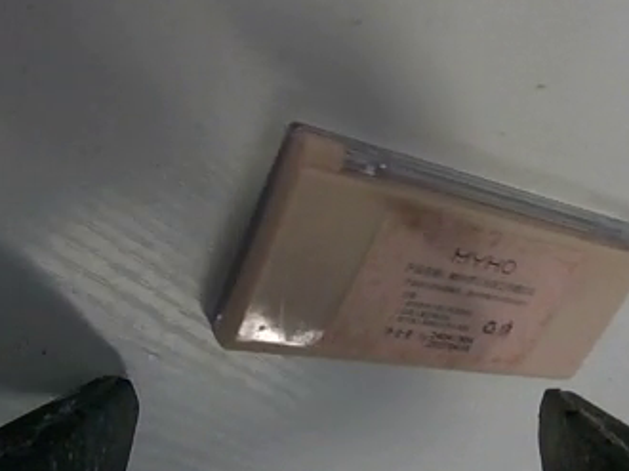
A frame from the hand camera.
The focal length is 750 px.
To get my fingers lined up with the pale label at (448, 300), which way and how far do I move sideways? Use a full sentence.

With respect to the gripper tips, the lateral displacement of the pale label at (448, 300) is 25 millimetres to the right.

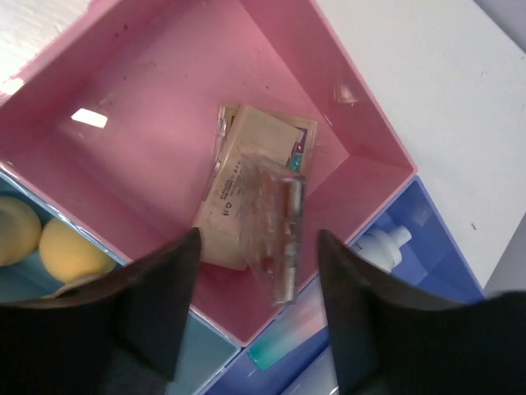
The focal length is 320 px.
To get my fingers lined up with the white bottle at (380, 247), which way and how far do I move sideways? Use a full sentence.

With respect to the gripper tips, the lateral displacement of the white bottle at (380, 247) is 90 millimetres to the right.

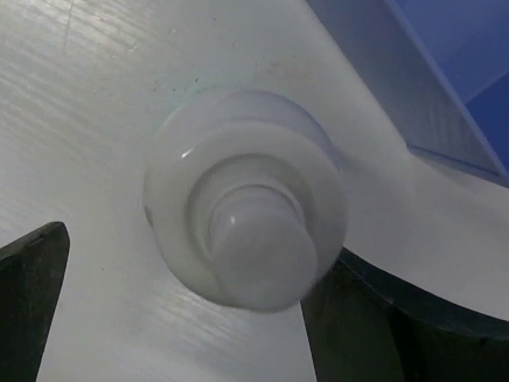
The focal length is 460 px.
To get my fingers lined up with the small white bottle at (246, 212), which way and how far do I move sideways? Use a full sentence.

With respect to the gripper tips, the lateral displacement of the small white bottle at (246, 212) is 13 millimetres to the right.

